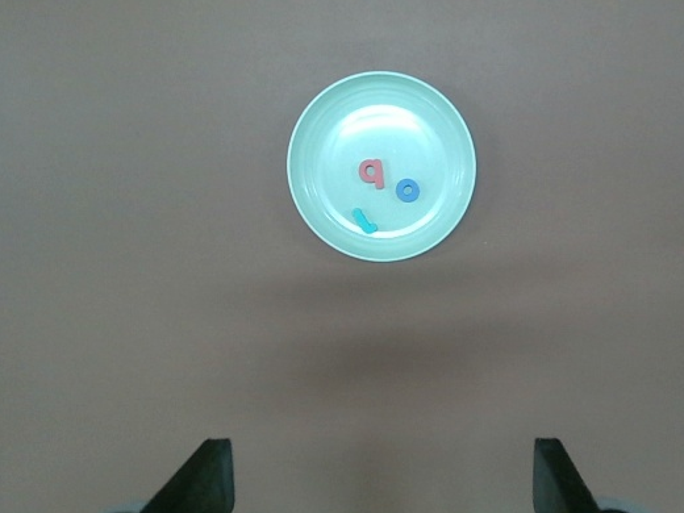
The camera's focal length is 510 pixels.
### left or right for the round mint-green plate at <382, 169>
left

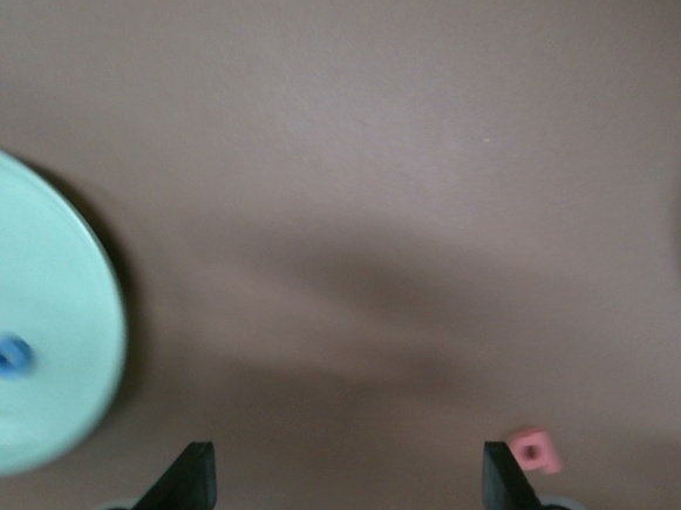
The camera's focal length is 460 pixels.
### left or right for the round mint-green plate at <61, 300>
left

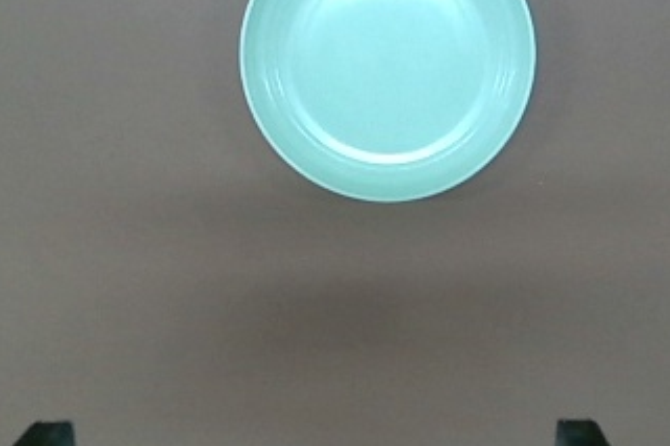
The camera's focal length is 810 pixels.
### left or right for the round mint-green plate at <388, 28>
right

